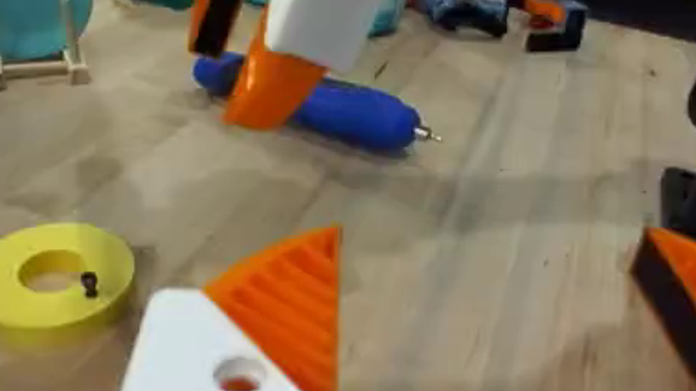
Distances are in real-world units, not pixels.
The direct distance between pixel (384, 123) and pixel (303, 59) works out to 0.298 meters.
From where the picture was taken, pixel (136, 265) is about 0.410 meters away.
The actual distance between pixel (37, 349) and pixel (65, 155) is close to 0.197 meters.
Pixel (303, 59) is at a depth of 0.241 meters.
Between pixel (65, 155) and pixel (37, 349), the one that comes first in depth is pixel (37, 349).
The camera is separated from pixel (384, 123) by 0.535 meters.
